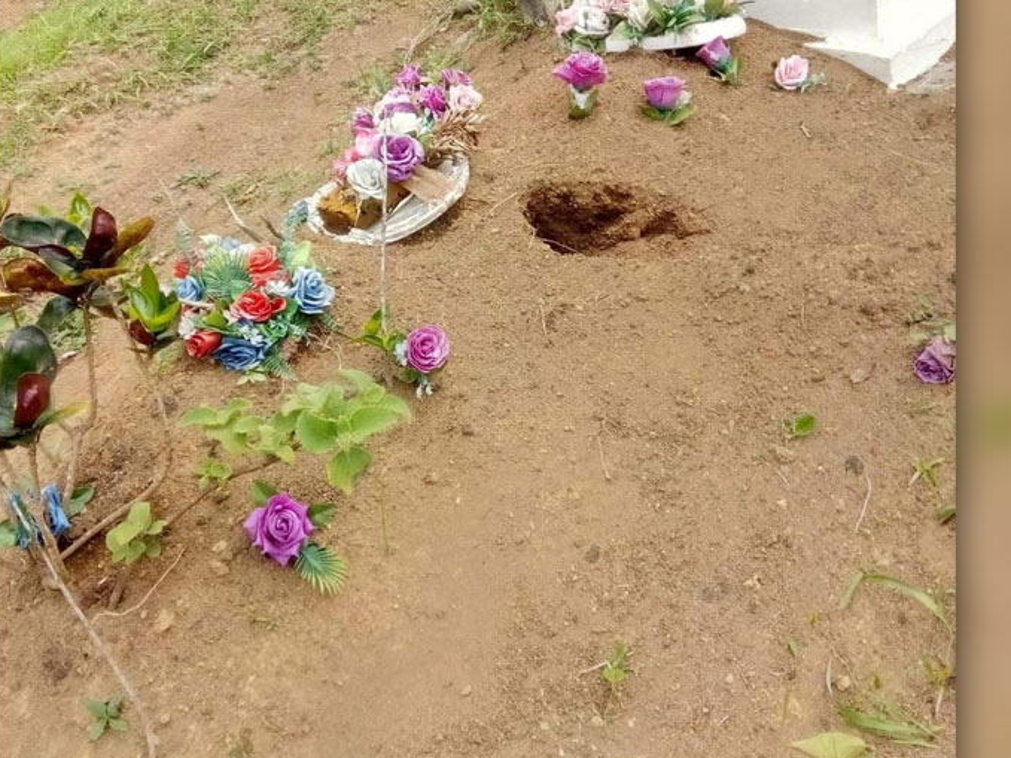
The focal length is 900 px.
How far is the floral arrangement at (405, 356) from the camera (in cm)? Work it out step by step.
Endpoints: (363, 326), (433, 390)
True span ≈ 26.5 cm
Span in the image = √((433 − 363)² + (390 − 326)²) = 95 px
Distance from the camera = focal length × true span / span in the image = 900 × 26.5 / 95 = 251.1 cm
